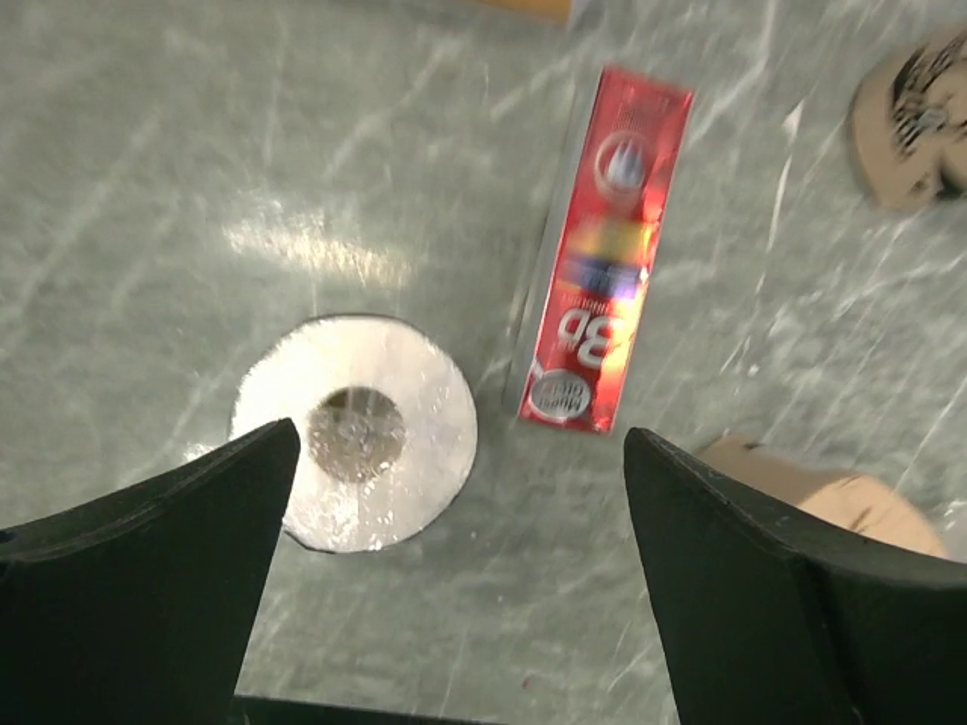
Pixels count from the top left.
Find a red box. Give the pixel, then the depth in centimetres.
<605, 310>, 32.6 cm
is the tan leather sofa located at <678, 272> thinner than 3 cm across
not in frame
